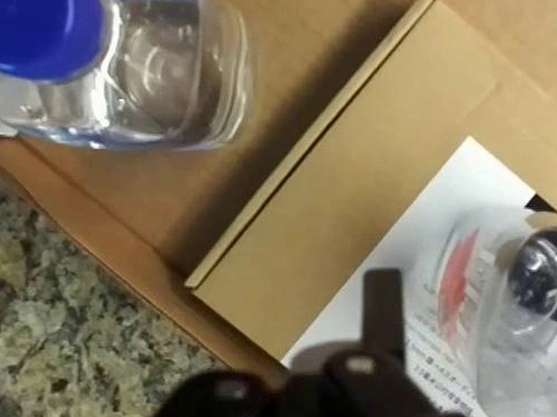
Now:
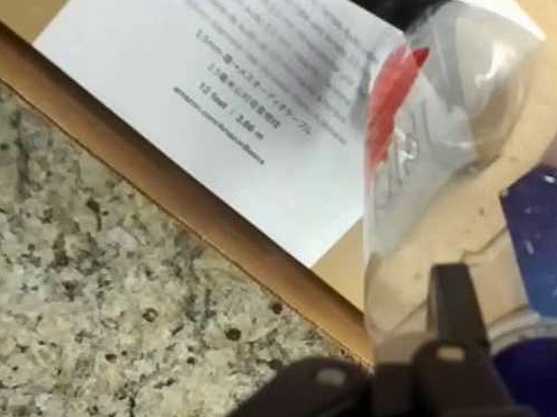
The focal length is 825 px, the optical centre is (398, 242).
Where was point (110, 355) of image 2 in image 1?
out of view
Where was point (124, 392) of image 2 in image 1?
out of view
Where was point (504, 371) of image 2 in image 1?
moved
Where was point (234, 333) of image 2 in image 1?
out of view
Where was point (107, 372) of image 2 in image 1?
out of view
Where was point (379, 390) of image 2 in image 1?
on the gripper
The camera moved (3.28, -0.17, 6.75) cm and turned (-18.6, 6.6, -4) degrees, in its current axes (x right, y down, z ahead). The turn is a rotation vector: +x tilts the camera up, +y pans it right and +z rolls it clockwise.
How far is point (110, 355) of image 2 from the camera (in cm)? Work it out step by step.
Match in image 1: out of view, so can't triangulate
Depth ≈ 37.2 cm
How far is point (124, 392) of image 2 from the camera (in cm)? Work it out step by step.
Match in image 1: out of view, so can't triangulate
Depth ≈ 38.0 cm
